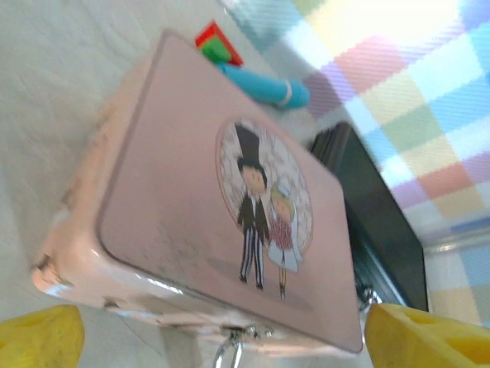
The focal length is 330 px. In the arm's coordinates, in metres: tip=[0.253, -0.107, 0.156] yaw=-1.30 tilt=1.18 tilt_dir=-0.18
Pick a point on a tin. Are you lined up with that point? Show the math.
Tin: pixel (209, 190)
Where the gripper would land if lowered straight down: (114, 341)
Gap right in the image ≈ 0.045 m
Gap up in the image ≈ 0.089 m
Image right, in the arm's axes = (cos(yaw), sin(yaw)) = (cos(-1.30), sin(-1.30)) = (0.267, -0.964)
Image up, in the arm's axes = (-sin(yaw), cos(yaw)) = (0.964, 0.267)
Move = gap right × image right + gap up × image up = 0.045 × (0.267, -0.964) + 0.089 × (0.964, 0.267) = (0.098, -0.020) m
New position = tip + move = (0.253, -0.107) + (0.098, -0.020) = (0.351, -0.127) m
Distance to move = √(0.098² + (-0.020)²) = 0.100 m
Lined up (within 0.02 m)? 0.100 ≥ 0.02, so no
